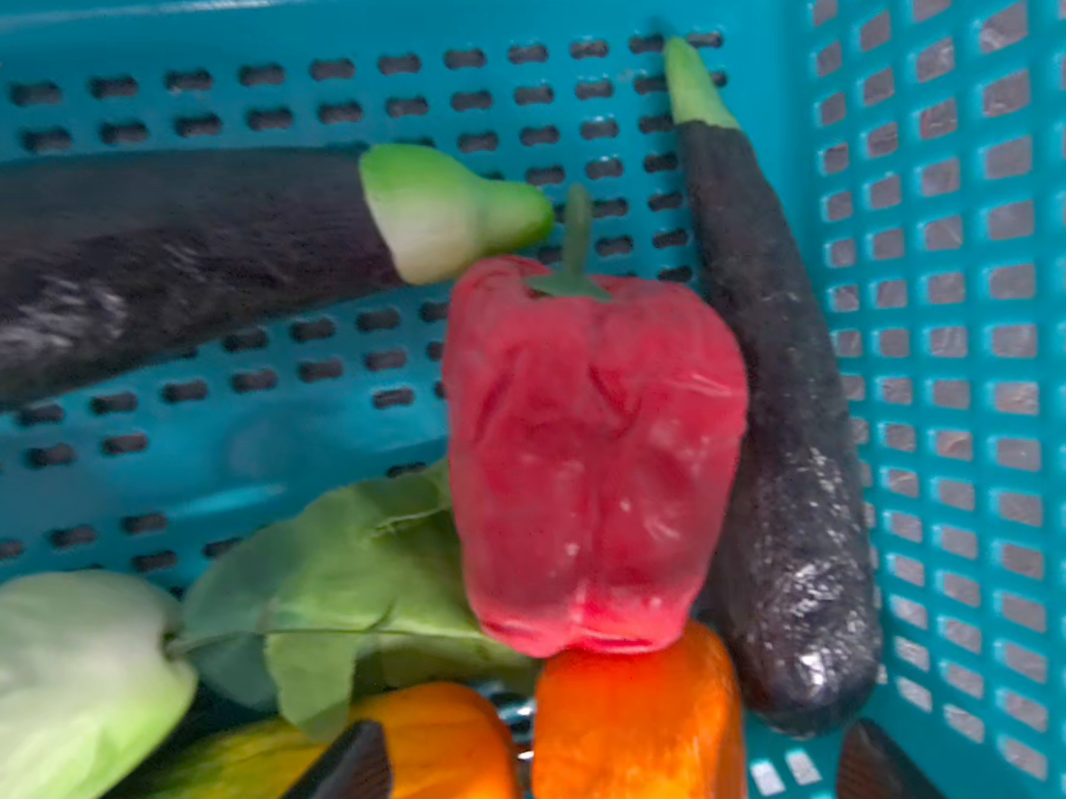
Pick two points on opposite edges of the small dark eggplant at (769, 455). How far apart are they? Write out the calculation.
Actual size ≈ 13.6 cm
Endpoints: (729, 126), (804, 735)
Apparent size = √((804 - 729)² + (735 - 126)²) = 614 px
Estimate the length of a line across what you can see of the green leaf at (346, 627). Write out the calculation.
Actual size ≈ 4.2 cm
Endpoints: (311, 503), (365, 695)
Apparent size = √((365 - 311)² + (695 - 503)²) = 199 px
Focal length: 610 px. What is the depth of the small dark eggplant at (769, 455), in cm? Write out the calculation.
Distance = focal length × actual size / apparent size = 610 × 13.6 / 614 = 13.5 cm
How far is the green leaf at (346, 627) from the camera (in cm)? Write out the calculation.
Distance = focal length × actual size / apparent size = 610 × 4.2 / 199 = 12.9 cm
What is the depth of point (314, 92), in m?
0.140
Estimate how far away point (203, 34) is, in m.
0.135
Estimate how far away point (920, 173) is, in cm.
12.8
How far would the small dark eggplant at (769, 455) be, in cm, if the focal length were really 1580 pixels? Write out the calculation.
Distance = focal length × actual size / apparent size = 1580 × 13.6 / 614 = 35.0 cm
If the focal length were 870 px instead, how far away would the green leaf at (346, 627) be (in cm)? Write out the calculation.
Distance = focal length × actual size / apparent size = 870 × 4.2 / 199 = 18.4 cm
